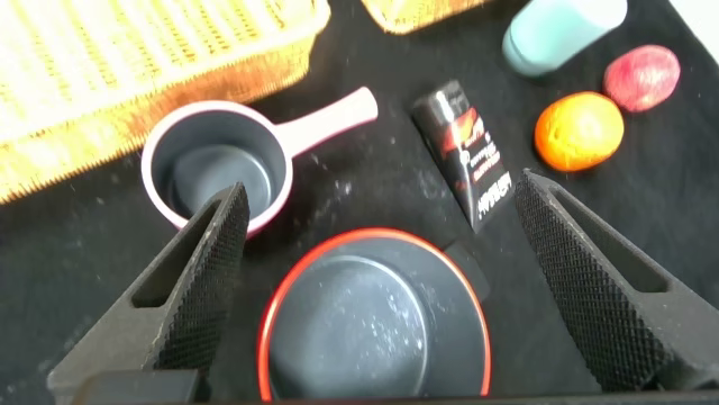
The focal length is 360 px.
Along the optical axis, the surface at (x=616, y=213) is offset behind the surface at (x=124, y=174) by 0.151 meters.
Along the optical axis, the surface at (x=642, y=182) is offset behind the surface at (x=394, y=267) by 0.153 meters.
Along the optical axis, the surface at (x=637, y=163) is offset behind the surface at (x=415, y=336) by 0.156 meters.
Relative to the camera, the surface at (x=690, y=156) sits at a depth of 0.483 meters.
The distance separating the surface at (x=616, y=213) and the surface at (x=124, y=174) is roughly 0.485 meters.
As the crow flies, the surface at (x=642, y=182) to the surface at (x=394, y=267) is 0.362 meters.
